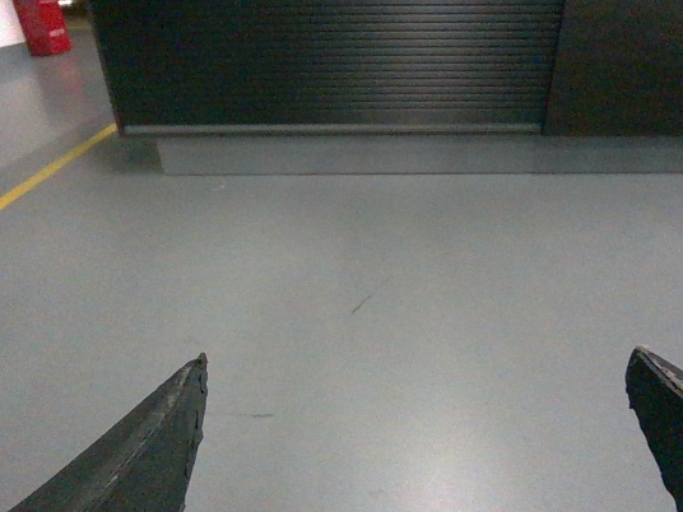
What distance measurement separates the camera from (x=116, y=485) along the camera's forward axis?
0.07 m

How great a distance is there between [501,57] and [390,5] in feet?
1.16

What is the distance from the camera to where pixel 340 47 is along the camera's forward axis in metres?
1.49

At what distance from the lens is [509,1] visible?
1.41 m

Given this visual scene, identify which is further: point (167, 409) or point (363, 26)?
point (363, 26)

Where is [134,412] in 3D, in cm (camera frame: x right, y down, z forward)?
(-3.3, 2.5, 8.3)

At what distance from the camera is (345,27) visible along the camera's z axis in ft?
4.81

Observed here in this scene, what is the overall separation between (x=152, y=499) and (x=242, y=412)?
31.85 inches

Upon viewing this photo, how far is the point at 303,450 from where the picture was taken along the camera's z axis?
0.78 m

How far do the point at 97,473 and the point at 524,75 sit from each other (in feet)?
5.37

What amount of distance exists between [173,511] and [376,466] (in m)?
0.72

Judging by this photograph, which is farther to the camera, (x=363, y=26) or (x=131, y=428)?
(x=363, y=26)

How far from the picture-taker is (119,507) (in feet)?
0.23

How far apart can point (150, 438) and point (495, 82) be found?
1.60 metres

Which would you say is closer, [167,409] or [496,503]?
[167,409]

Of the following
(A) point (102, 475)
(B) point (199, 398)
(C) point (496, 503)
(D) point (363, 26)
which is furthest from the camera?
(D) point (363, 26)

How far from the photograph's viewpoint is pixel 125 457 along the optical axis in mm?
74

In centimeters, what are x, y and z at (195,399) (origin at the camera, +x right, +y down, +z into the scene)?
(-2.6, 2.6, 9.3)

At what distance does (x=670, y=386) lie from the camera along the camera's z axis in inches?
3.25

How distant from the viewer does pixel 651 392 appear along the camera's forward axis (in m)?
0.09

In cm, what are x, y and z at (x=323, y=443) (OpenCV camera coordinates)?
(-2.8, 29.0, 79.0)

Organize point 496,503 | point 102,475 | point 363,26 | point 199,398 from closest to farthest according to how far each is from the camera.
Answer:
point 102,475 < point 199,398 < point 496,503 < point 363,26

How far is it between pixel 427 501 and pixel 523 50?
1280 millimetres
